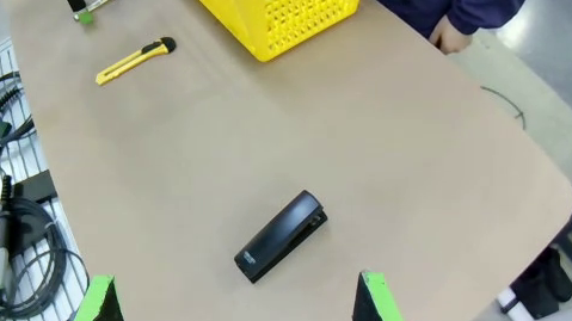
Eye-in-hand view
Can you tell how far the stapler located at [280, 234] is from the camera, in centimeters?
Somewhere near 46.0 centimeters.
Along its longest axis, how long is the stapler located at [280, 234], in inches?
My estimate is 4.4 inches.
